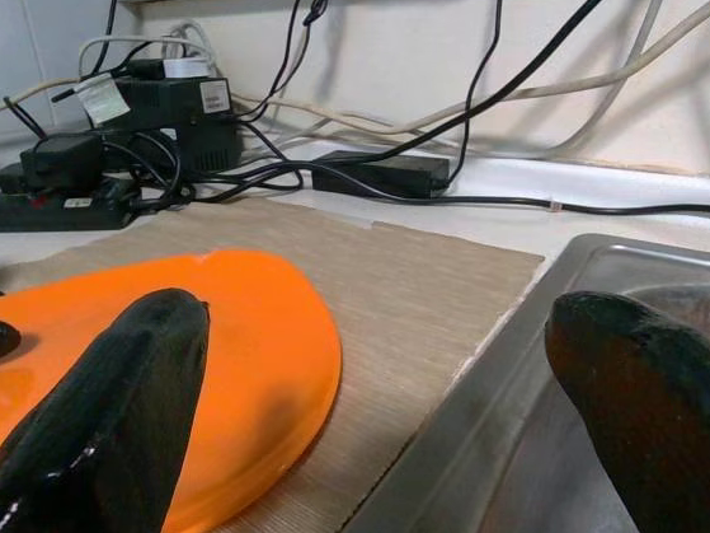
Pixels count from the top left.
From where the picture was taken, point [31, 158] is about 42.1 cm away.
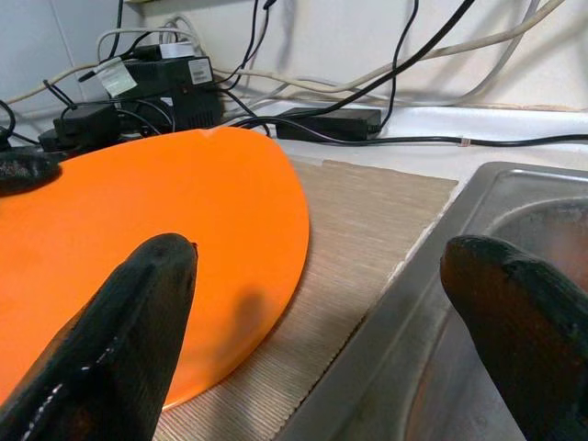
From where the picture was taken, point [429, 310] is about 19.0 cm away.
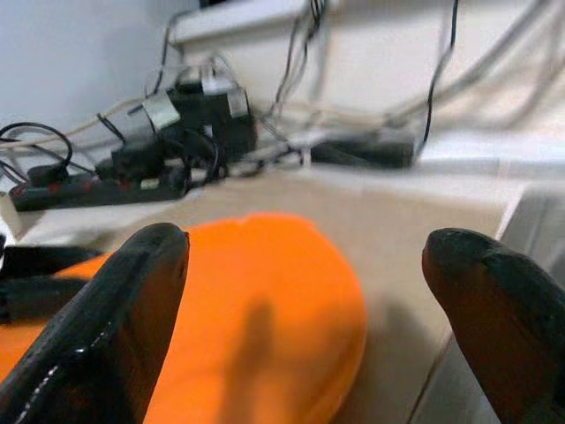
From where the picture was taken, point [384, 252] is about 27.7 cm away.
